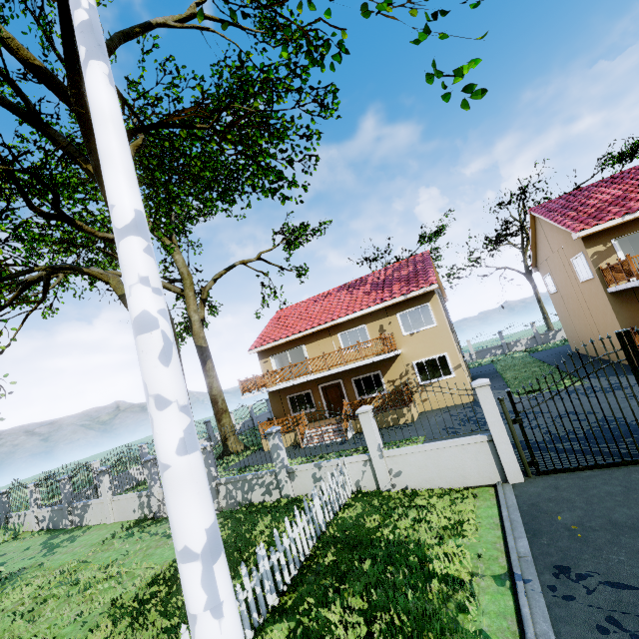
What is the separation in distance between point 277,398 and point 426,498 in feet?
51.2

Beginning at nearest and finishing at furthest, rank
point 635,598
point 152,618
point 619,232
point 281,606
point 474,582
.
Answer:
point 635,598 < point 474,582 < point 281,606 < point 152,618 < point 619,232

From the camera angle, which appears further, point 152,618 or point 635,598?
point 152,618

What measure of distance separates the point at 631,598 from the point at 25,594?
45.9 ft

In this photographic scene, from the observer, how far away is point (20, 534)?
16.8 metres

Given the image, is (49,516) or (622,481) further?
(49,516)

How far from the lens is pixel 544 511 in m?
6.39

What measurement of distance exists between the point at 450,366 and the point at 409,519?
12.1 metres

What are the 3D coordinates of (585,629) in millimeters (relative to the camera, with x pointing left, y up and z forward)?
(-3284, -3826, 3943)

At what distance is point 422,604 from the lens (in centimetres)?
501

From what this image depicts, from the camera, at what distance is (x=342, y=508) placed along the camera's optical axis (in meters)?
8.69

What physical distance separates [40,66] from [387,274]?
19.1 metres

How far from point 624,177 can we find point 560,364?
36.9 ft

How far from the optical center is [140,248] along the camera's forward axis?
209cm

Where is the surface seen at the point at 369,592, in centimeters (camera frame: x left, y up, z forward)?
(-86, -468, 548)

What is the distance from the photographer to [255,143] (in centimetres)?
942

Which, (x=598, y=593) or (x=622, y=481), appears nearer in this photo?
(x=598, y=593)

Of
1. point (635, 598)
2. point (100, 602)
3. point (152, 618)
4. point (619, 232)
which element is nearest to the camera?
point (635, 598)

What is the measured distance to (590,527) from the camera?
559cm

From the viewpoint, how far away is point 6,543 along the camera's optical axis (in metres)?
15.8

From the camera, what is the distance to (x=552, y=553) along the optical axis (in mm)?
5281

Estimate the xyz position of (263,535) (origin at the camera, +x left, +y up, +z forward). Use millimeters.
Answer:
(1421, -5444, 8047)

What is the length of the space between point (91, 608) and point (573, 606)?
9.63 metres
